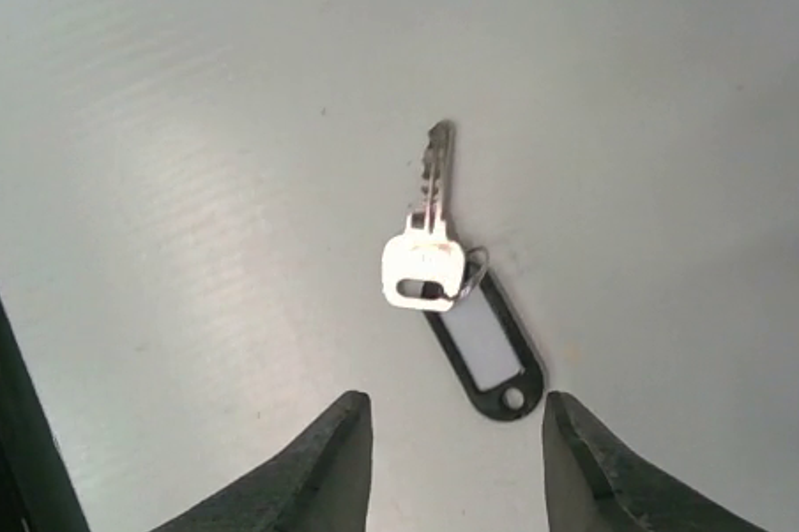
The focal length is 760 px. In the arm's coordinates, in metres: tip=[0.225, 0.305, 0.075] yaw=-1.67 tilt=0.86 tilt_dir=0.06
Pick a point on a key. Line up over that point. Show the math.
Key: pixel (423, 260)
Where the gripper would land: (500, 368)
Error right in the image ≈ -0.022 m
Error up in the image ≈ 0.031 m
Image right, in the arm's axes = (cos(yaw), sin(yaw)) = (cos(-1.67), sin(-1.67)) = (-0.099, -0.995)
Image up, in the arm's axes = (-sin(yaw), cos(yaw)) = (0.995, -0.099)
Move = error right · image right + error up · image up = -0.022 · (-0.099, -0.995) + 0.031 · (0.995, -0.099) = (0.033, 0.019) m
Target = tip + move = (0.225, 0.305) + (0.033, 0.019) = (0.258, 0.324) m
Length of the move = √(0.033² + 0.019²) = 0.038 m
Lined up to begin with (within 0.02 m)? 0.038 ≥ 0.02, so no
